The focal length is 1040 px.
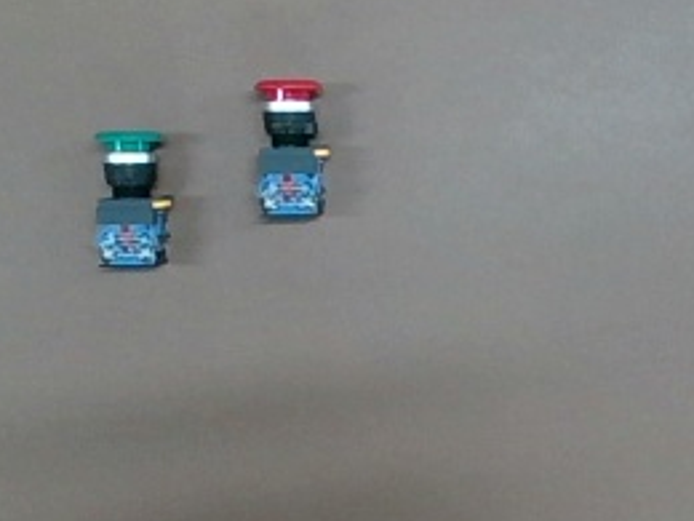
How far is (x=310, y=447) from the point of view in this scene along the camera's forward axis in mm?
634

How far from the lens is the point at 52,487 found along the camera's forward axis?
0.655 meters

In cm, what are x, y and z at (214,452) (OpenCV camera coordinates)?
(-7.9, 11.8, 64.1)

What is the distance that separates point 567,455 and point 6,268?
14.08 inches

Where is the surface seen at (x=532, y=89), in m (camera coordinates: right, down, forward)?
(0.110, -0.101, 0.606)

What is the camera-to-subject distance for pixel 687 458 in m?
0.605

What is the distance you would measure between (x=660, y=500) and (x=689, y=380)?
0.076 m

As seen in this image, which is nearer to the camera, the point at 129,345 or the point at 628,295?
the point at 628,295

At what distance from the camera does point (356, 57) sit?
0.618 metres

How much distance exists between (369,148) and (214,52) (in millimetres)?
108

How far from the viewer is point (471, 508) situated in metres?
0.624

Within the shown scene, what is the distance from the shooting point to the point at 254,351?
2.083 ft

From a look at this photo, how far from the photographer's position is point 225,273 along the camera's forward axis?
24.97 inches

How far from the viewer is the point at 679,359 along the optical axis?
603mm

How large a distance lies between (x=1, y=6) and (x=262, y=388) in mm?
275

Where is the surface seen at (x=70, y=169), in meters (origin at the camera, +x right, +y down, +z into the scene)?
(-0.164, -0.054, 0.642)

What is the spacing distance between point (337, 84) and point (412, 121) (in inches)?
1.95

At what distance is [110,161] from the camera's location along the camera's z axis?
60.7cm

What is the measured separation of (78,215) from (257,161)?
12.2 centimetres
